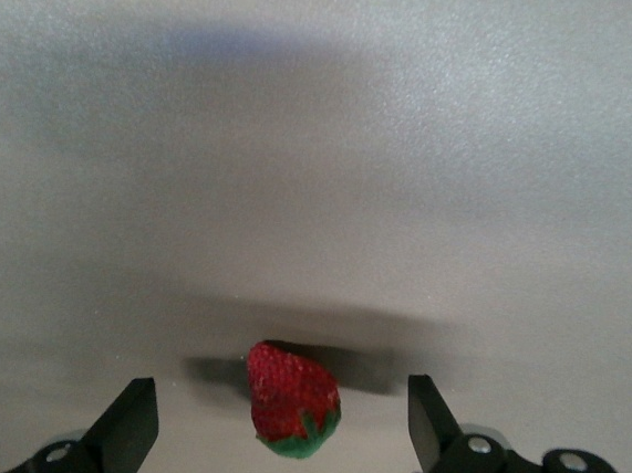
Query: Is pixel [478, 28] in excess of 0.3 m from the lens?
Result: No
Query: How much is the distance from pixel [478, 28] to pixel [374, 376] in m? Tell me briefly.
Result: Straight line: 0.119 m.
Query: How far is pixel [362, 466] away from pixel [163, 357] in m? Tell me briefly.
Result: Around 0.090 m, point to point.
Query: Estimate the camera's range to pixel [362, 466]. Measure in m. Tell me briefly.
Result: Roughly 0.172 m.
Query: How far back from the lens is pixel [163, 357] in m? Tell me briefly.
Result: I'd estimate 0.156 m.
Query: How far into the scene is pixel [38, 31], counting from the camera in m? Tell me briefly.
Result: Close to 0.120 m.
